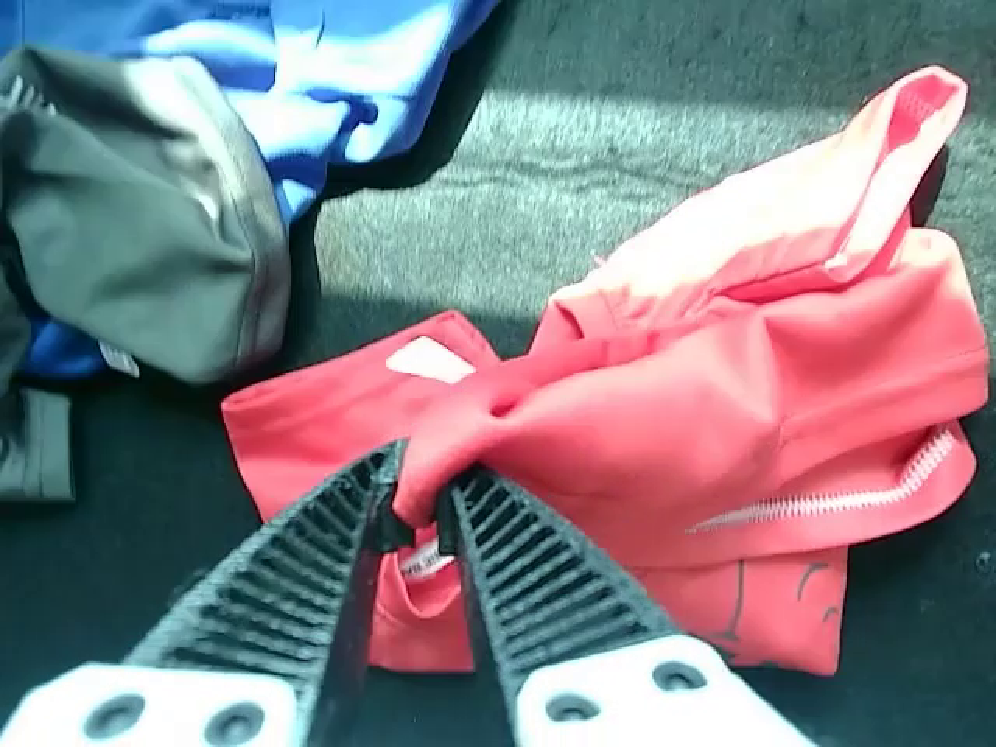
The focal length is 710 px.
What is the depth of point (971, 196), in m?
0.258
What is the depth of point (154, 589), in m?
0.290
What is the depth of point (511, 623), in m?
0.091
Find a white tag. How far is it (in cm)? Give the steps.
Position in the image: (427, 358)
Endpoints: (396, 351), (474, 367)
Span in the image = √((474 - 396)² + (367 - 351)²) = 80 px
Physical span ≈ 3.0 cm
Distance from the camera = focal length × physical span / span in the image = 710 × 3.0 / 80 = 26.6 cm
